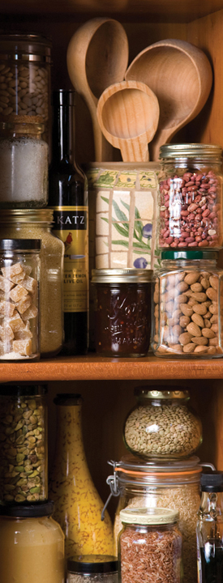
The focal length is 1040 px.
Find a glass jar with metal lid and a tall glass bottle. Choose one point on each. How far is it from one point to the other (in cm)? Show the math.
Glass jar with metal lid: pixel (122, 311), depth ≈ 115.9 cm
Tall glass bottle: pixel (70, 223), depth ≈ 120.1 cm
Difference across the image ≈ 11.7 cm
Depth difference = 120.1 - 115.9 = 4.2 cm
Total distance = √(difference across the image² + depth difference²) = √(11.7² + 4.2²) = 12.4 cm
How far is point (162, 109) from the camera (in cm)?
128.3
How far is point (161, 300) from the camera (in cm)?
116.5
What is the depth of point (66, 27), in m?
1.308
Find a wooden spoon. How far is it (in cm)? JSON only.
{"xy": [97, 68], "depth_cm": 127.8}
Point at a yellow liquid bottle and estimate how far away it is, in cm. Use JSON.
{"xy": [77, 487], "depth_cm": 123.0}
